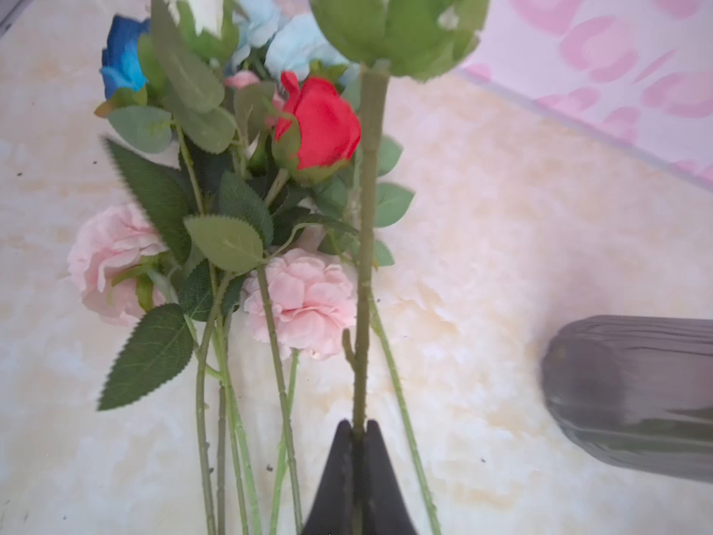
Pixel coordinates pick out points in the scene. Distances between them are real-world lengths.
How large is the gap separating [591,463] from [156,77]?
417mm

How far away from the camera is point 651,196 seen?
0.330m

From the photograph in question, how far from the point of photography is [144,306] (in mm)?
185

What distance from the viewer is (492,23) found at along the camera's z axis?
0.971 ft

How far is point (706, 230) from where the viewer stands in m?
0.334

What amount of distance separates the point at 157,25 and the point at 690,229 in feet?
1.667

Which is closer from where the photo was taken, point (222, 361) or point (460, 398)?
point (222, 361)

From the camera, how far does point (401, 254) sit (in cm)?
25.2

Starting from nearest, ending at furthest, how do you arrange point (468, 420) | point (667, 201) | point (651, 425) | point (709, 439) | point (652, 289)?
point (709, 439) → point (651, 425) → point (468, 420) → point (652, 289) → point (667, 201)

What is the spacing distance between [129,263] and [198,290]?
0.123ft

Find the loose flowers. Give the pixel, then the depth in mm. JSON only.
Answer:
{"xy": [305, 301], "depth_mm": 188}

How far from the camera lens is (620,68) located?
30.0 cm

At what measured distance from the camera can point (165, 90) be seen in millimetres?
192

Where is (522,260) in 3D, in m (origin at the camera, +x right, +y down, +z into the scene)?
(0.152, -0.006, 0.275)

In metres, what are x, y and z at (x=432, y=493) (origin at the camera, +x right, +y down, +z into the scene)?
(0.054, 0.150, 0.213)

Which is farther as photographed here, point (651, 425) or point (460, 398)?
point (460, 398)

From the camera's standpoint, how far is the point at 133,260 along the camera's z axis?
16.7 cm

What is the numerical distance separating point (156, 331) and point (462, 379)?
0.690ft
